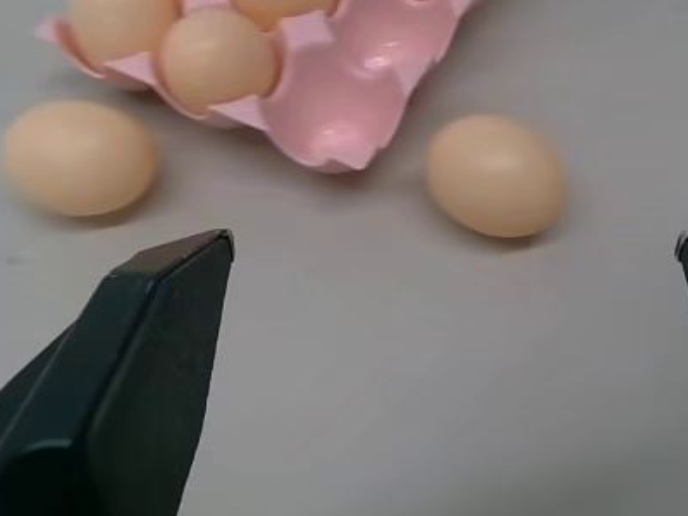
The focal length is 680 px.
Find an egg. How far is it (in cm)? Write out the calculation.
Position in the image: (497, 178)
Edges: (427, 176), (566, 176)
Span in pixels = 566 − 427 = 139 px
Actual span ≈ 4.3 cm
Distance = focal length × actual span / span in pixels = 680 × 4.3 / 139 = 21.0 cm
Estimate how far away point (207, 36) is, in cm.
22.3
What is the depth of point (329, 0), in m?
0.252
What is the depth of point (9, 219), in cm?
22.2
